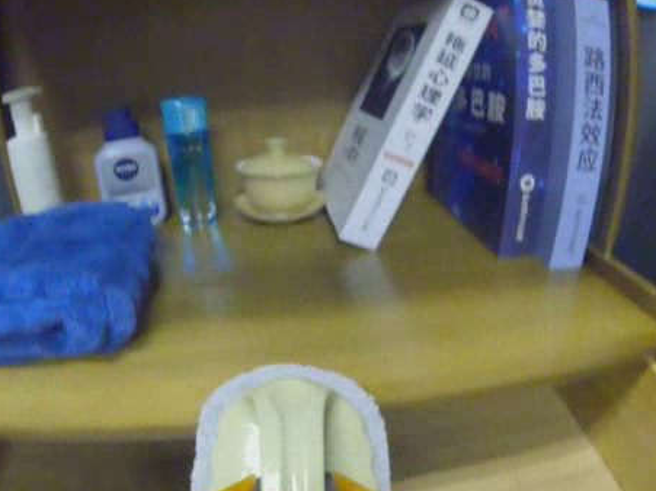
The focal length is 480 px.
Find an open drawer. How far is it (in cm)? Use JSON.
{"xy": [521, 485], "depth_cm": 29.4}
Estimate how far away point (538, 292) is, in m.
0.31
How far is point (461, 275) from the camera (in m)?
0.34
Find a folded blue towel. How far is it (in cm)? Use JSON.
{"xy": [26, 286], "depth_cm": 24.0}
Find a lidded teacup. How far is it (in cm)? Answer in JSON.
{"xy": [278, 179], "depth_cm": 40.4}
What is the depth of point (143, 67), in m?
0.42
